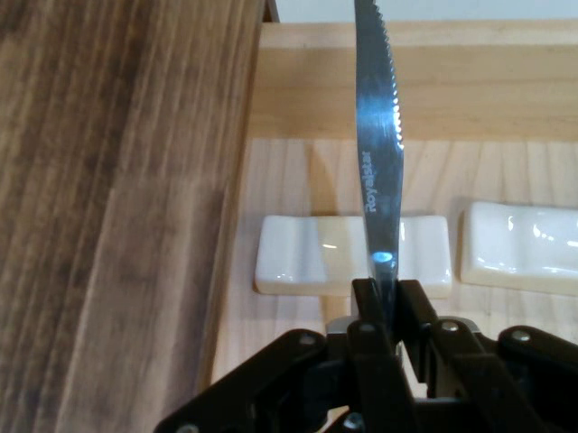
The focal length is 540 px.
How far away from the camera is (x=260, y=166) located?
347 mm

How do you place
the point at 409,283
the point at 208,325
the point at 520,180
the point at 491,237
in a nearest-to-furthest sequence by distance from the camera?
the point at 409,283 < the point at 208,325 < the point at 491,237 < the point at 520,180

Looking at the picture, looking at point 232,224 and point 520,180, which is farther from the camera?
point 520,180

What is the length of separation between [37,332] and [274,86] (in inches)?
6.74

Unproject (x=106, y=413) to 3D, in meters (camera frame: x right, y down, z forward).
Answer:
(-0.063, 0.068, 0.190)

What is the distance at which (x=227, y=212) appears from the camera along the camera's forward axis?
0.704 ft

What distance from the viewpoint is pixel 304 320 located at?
0.998 ft

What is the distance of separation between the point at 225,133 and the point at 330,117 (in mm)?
111

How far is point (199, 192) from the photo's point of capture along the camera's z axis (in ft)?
0.716

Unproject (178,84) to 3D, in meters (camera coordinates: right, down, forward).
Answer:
(-0.049, -0.058, 0.241)

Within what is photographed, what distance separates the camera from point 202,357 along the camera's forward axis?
0.635 feet

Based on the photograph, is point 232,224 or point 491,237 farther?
point 491,237

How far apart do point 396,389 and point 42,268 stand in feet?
0.527

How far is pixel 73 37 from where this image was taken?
26.0cm

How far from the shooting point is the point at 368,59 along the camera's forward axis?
0.576 feet

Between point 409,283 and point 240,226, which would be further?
point 240,226

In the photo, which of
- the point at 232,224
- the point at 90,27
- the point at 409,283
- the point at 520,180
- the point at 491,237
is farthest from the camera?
the point at 520,180

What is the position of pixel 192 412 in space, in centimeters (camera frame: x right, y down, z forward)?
(-1.8, 3.7, 10.4)

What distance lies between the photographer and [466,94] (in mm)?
294

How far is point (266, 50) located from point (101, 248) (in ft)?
0.418

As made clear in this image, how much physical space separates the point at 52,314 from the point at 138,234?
0.042 m

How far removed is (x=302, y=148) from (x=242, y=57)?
111mm

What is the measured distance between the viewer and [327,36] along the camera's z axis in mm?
267
